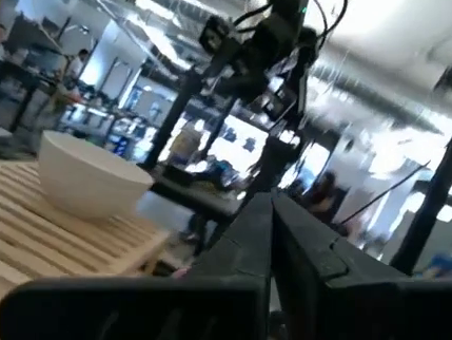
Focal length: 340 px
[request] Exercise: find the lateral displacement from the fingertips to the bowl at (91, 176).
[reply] Around 18.5cm left.
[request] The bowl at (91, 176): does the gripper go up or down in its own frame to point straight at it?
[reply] It's down.
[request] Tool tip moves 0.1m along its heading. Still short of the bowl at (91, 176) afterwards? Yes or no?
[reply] Yes
